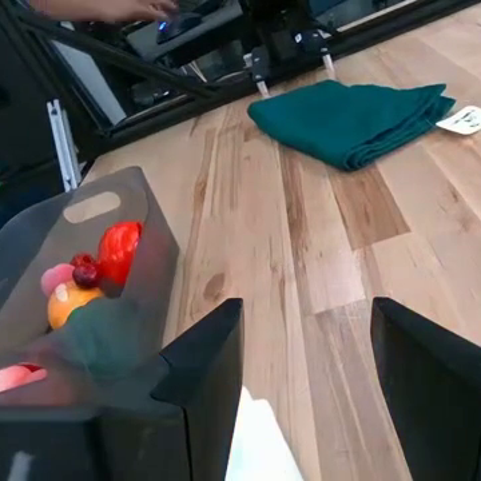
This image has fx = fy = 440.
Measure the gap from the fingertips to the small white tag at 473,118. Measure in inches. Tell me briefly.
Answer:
Right now, the small white tag at 473,118 is 13.9 inches from the gripper tips.
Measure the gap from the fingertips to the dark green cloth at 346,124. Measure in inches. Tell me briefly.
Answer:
Right now, the dark green cloth at 346,124 is 15.0 inches from the gripper tips.
